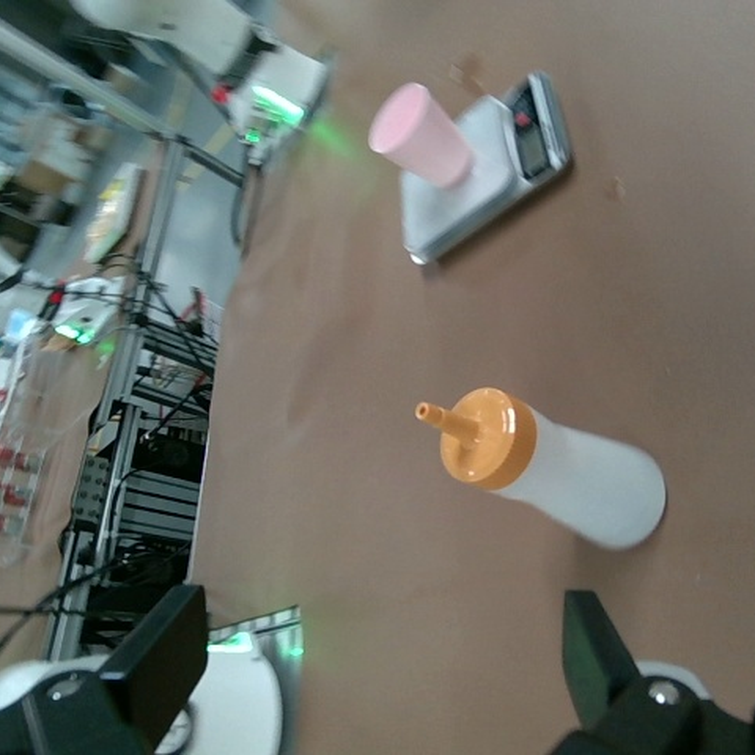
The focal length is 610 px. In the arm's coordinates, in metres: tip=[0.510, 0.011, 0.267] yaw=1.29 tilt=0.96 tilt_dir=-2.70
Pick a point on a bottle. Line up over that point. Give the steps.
Bottle: pixel (595, 483)
Spot straight below the gripper: (750, 667)
Gap right in the image ≈ -0.040 m
Gap up in the image ≈ 0.102 m
Image right, in the arm's axes = (cos(yaw), sin(yaw)) = (cos(1.29), sin(1.29)) = (0.277, 0.961)
Image up, in the arm's axes = (-sin(yaw), cos(yaw)) = (-0.961, 0.277)
Move = gap right · image right + gap up · image up = -0.040 · (0.277, 0.961) + 0.102 · (-0.961, 0.277) = (-0.109, -0.010) m
Target = tip + move = (0.510, 0.011) + (-0.109, -0.010) = (0.401, 0.001) m
Distance to move = √((-0.109)² + (-0.010)²) = 0.109 m
Lined up to begin with (within 0.02 m)? 0.109 ≥ 0.02, so no
